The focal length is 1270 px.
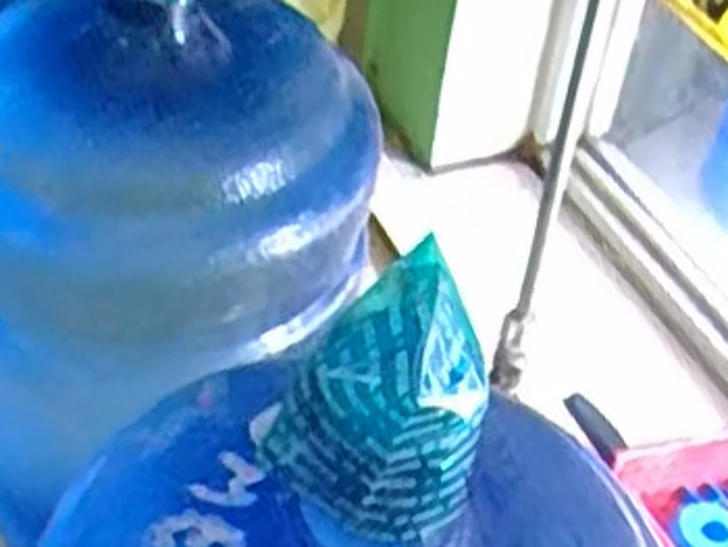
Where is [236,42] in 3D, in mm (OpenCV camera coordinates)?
(-71, -129, 700)

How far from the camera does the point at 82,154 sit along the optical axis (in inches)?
27.87

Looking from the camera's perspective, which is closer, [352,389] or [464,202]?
[352,389]

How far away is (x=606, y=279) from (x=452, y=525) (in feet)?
2.510

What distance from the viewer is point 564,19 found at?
1.267m

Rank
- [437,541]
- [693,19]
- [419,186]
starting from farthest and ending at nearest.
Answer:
[419,186] → [693,19] → [437,541]

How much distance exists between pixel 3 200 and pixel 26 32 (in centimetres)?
9.9

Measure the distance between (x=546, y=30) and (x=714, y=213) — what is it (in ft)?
0.803

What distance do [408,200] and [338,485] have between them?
0.919 meters

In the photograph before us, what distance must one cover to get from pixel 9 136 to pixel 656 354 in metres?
0.688

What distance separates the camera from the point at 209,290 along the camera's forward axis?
2.206 feet

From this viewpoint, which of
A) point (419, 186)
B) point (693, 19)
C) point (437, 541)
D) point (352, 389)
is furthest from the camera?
point (419, 186)

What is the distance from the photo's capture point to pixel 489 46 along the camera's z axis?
130.2cm

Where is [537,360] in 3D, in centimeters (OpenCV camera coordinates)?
(14.6, 7.4, 109.1)

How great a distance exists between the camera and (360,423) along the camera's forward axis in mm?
396

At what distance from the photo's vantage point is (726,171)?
1.247 m

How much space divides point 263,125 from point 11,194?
15.7cm

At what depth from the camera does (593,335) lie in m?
1.163

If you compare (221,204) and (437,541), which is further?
(221,204)

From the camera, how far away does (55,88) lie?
2.358 feet

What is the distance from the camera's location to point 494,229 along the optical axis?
1.340 meters

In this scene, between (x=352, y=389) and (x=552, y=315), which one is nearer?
(x=352, y=389)

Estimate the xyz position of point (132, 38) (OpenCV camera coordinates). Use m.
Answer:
(-0.128, -0.130, 0.690)
